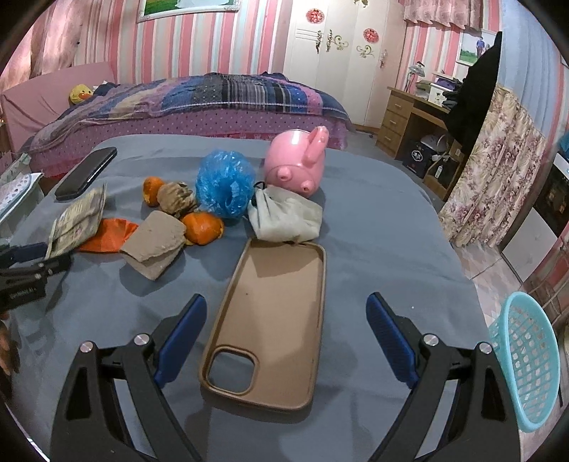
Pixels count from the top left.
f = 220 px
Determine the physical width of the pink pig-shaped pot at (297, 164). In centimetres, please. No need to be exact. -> 7 cm
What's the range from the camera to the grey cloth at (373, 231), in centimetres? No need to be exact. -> 25 cm
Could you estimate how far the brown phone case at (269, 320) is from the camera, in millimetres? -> 158 mm
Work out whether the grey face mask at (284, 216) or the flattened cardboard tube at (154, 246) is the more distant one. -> The grey face mask
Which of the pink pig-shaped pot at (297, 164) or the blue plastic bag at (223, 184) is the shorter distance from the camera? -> The blue plastic bag
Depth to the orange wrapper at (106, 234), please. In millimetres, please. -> 178 mm
